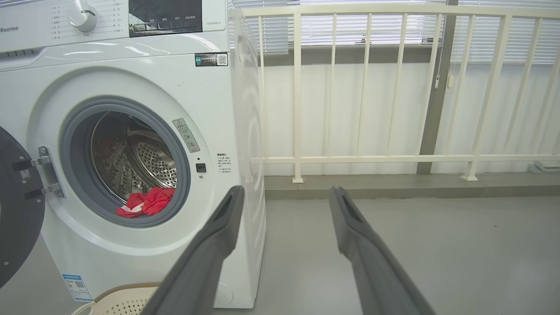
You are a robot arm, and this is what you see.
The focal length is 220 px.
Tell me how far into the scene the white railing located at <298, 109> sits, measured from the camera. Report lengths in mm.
Approx. 1329 mm.
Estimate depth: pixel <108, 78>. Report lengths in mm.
Approx. 454 mm.
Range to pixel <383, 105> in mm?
Approx. 1379 mm.
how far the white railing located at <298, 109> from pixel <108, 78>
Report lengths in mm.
Approx. 1021 mm.
